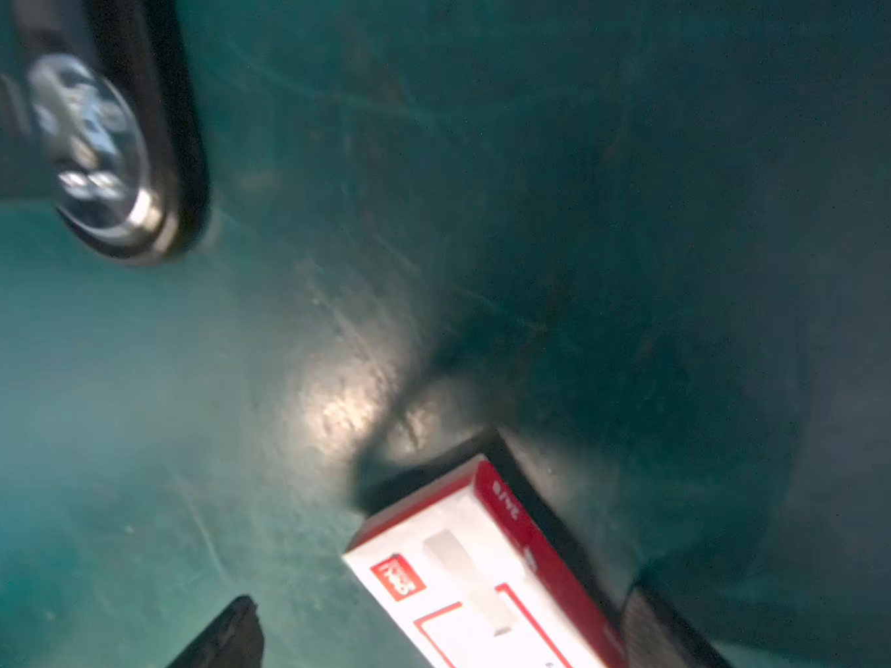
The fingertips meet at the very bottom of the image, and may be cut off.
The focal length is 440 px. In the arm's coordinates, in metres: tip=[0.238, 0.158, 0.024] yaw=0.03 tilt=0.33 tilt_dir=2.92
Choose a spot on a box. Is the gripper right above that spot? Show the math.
Box: pixel (454, 561)
Going straight down, the gripper lands at: (432, 605)
Gap right in the picture ≈ 0.004 m
Gap up in the picture ≈ 0.013 m
Picture right, in the arm's axes = (cos(yaw), sin(yaw)) = (cos(0.03), sin(0.03)) = (1.000, 0.030)
Picture up, in the arm's axes = (-sin(yaw), cos(yaw)) = (-0.030, 1.000)
Move = gap right · picture right + gap up · picture up = 0.004 · (1.000, 0.030) + 0.013 · (-0.030, 1.000) = (0.004, 0.013) m
New position = tip + move = (0.238, 0.158) + (0.004, 0.013) = (0.242, 0.171) m
Distance to move = √(0.004² + 0.013²) = 0.014 m
Lined up (within 0.02 m)? 0.014 < 0.02, so yes
